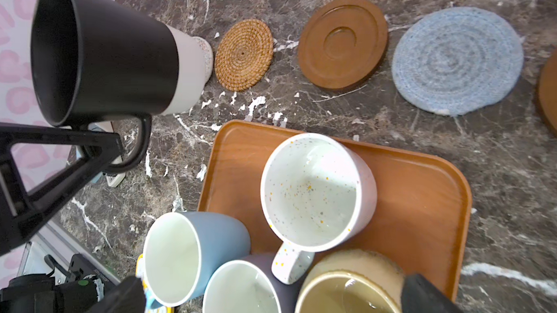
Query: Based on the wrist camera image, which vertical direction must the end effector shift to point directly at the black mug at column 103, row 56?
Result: up
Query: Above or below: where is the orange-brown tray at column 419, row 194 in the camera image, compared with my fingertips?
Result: above
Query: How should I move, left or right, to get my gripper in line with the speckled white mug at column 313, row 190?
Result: right
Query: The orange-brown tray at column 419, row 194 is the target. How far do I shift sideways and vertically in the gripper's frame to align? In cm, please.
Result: right: 14.5 cm, down: 8.0 cm
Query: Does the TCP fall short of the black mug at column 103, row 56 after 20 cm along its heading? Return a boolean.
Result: false
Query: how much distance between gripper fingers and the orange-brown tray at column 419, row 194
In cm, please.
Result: about 22.6 cm
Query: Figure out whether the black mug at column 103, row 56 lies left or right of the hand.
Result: left
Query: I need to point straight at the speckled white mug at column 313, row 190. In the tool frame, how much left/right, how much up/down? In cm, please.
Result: right: 4.8 cm, down: 10.5 cm
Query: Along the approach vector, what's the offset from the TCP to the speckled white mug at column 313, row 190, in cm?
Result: about 19.2 cm
